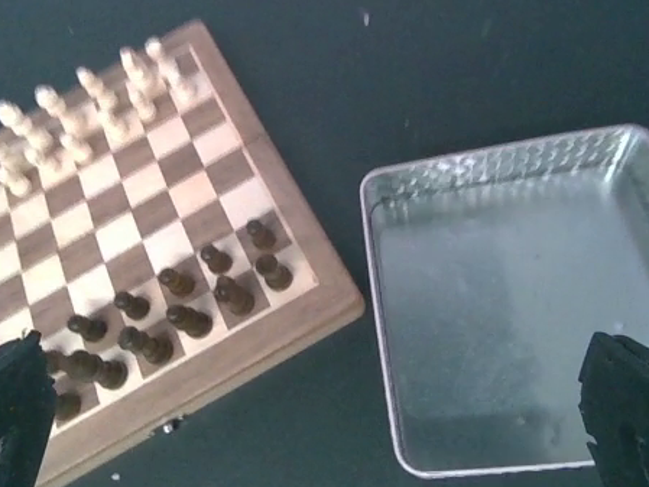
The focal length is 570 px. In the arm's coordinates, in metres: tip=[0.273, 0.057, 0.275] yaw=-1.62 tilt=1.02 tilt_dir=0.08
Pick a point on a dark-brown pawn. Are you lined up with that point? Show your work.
Dark-brown pawn: at (233, 294)
Where the gripper would land if lowered straight down: (412, 470)
Gap right in the image ≈ -0.098 m
Gap up in the image ≈ 0.095 m
Image right, in the arm's axes = (cos(yaw), sin(yaw)) = (cos(-1.62), sin(-1.62)) = (-0.049, -0.999)
Image up, in the arm's axes = (-sin(yaw), cos(yaw)) = (0.999, -0.049)
Move = gap right × image right + gap up × image up = -0.098 × (-0.049, -0.999) + 0.095 × (0.999, -0.049) = (0.100, 0.093) m
Target = tip + move = (0.273, 0.057) + (0.100, 0.093) = (0.373, 0.150) m
Length of the move = √(0.100² + 0.093²) = 0.137 m
Lined up (within 0.02 m)? 0.137 ≥ 0.02, so no
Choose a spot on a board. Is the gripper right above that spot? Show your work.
Board: at (168, 188)
Where the gripper would land if lowered straight down: (412, 470)
Gap right in the image ≈ -0.157 m
Gap up in the image ≈ 0.183 m
Image right, in the arm's axes = (cos(yaw), sin(yaw)) = (cos(-1.62), sin(-1.62)) = (-0.049, -0.999)
Image up, in the arm's axes = (-sin(yaw), cos(yaw)) = (0.999, -0.049)
Move = gap right × image right + gap up × image up = -0.157 × (-0.049, -0.999) + 0.183 × (0.999, -0.049) = (0.191, 0.148) m
Target = tip + move = (0.273, 0.057) + (0.191, 0.148) = (0.464, 0.205) m
Length of the move = √(0.191² + 0.148²) = 0.242 m
Lined up (within 0.02 m)? 0.242 ≥ 0.02, so no
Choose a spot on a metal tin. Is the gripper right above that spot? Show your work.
Metal tin: at (512, 250)
Where the gripper would land if lowered straight down: (412, 470)
Gap right in the image ≈ 0.073 m
Gap up in the image ≈ 0.123 m
Image right, in the arm's axes = (cos(yaw), sin(yaw)) = (cos(-1.62), sin(-1.62)) = (-0.049, -0.999)
Image up, in the arm's axes = (-sin(yaw), cos(yaw)) = (0.999, -0.049)
Move = gap right × image right + gap up × image up = 0.073 × (-0.049, -0.999) + 0.123 × (0.999, -0.049) = (0.119, -0.079) m
Target = tip + move = (0.273, 0.057) + (0.119, -0.079) = (0.392, -0.022) m
Length of the move = √(0.119² + (-0.079)²) = 0.143 m
Lined up (within 0.02 m)? 0.143 ≥ 0.02, so no
